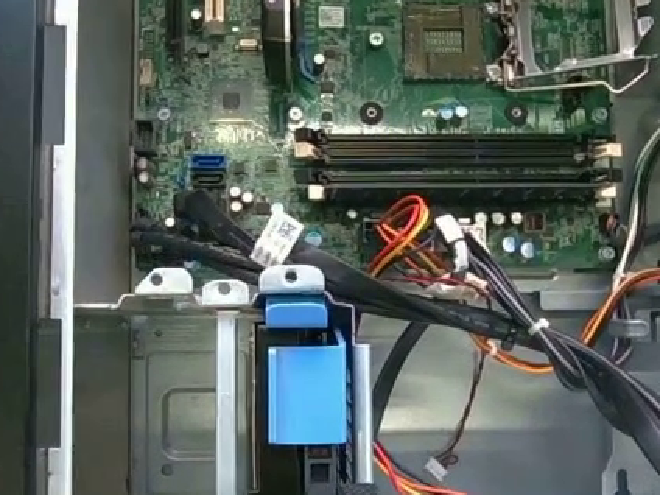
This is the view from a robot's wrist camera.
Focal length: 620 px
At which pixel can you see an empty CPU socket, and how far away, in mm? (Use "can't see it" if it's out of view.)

(450, 35), 326 millimeters

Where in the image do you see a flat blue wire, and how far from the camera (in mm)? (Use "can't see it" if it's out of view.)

can't see it

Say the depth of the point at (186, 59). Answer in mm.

313

